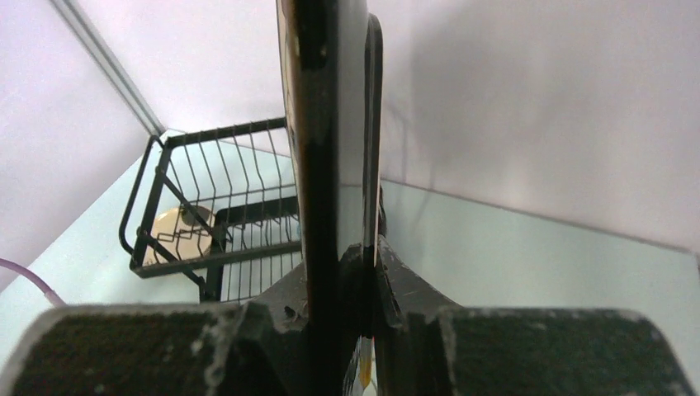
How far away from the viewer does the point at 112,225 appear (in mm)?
720

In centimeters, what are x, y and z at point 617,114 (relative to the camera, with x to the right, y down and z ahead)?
(33.1, -10.5, 44.0)

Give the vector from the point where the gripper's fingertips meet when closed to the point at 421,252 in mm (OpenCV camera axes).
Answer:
(116, 74, 453)

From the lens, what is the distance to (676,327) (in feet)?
1.599

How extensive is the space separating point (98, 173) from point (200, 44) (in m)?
0.418

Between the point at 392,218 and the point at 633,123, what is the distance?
0.375 metres

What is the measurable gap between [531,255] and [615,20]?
35.0cm

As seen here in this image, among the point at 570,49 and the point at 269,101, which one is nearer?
the point at 570,49

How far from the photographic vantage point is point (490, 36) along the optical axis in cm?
43.0

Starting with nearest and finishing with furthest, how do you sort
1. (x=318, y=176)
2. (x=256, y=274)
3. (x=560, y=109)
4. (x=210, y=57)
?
(x=318, y=176) → (x=560, y=109) → (x=256, y=274) → (x=210, y=57)

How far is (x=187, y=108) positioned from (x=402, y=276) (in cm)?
83.8

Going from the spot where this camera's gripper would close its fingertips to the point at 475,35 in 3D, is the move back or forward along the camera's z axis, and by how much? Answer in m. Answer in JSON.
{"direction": "forward", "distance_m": 0.287}

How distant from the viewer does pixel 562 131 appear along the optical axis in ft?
1.599

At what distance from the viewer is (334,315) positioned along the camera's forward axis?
0.076m

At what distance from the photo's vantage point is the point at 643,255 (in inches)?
21.90

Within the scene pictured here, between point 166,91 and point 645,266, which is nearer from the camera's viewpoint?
point 645,266

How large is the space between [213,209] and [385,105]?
0.399 metres

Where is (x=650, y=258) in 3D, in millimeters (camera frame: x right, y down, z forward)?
(468, 95, 552)

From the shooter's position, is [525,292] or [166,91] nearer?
[525,292]

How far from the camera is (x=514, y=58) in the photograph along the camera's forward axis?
1.441ft

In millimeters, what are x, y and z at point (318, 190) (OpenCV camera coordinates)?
(-6, -1, 63)

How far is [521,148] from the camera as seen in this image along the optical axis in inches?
21.10

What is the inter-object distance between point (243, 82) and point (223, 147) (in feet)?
0.724

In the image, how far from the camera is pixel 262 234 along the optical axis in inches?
25.06

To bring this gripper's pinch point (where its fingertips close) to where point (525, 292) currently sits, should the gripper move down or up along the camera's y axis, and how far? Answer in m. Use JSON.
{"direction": "down", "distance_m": 0.126}

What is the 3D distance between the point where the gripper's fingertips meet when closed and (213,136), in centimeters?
39.9

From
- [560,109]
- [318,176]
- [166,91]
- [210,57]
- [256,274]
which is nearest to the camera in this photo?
[318,176]
